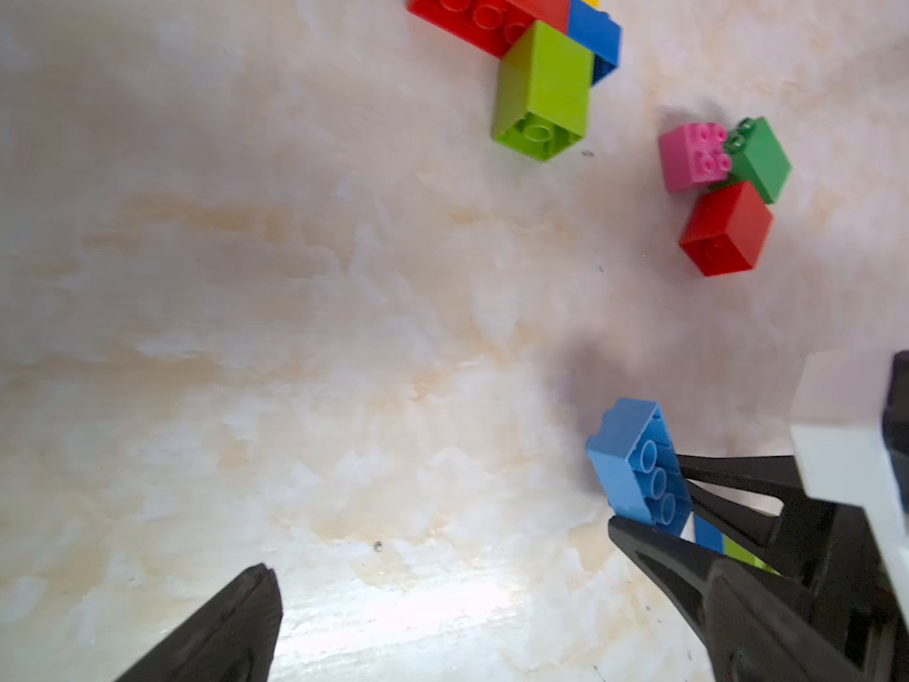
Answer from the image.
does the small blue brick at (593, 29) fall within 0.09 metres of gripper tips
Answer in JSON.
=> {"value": false}
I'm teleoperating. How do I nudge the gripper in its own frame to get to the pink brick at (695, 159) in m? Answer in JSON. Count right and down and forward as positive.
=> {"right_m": 0.120, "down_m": -0.058, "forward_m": 0.208}
